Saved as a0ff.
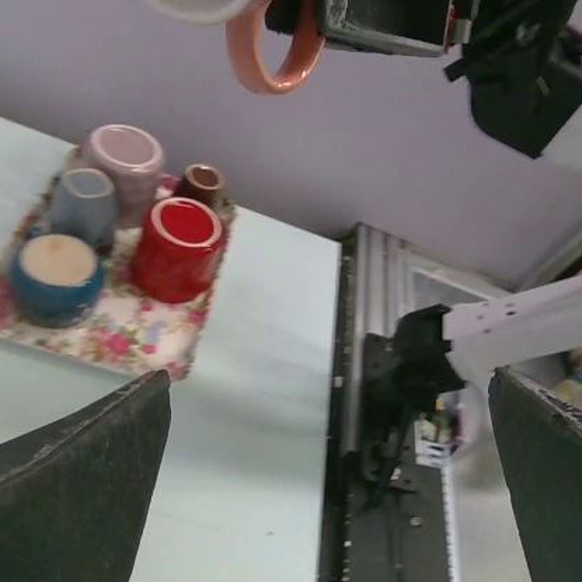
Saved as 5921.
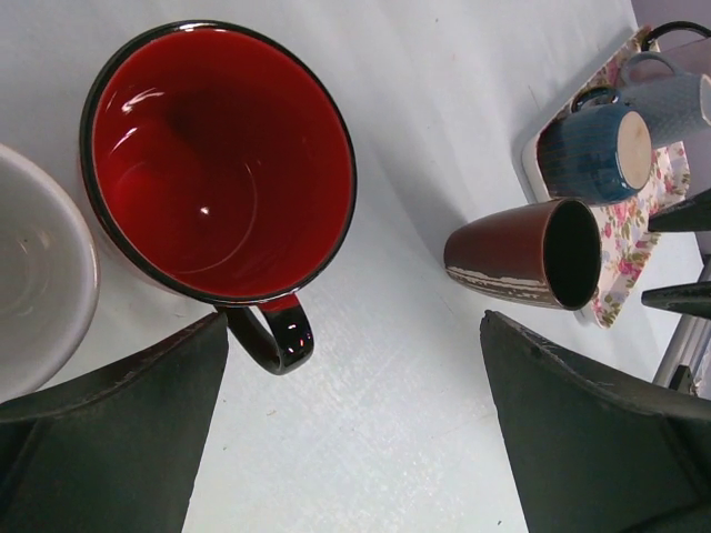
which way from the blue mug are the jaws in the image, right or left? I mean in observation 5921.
left
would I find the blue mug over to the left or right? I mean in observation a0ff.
left
